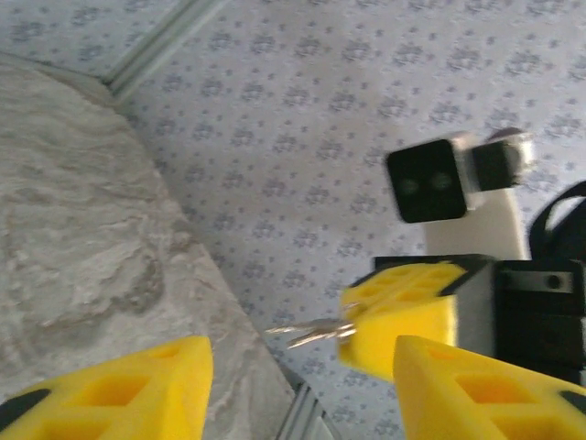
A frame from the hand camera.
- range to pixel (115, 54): 68 cm.
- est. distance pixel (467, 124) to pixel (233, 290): 52 cm.
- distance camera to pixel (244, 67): 67 cm.
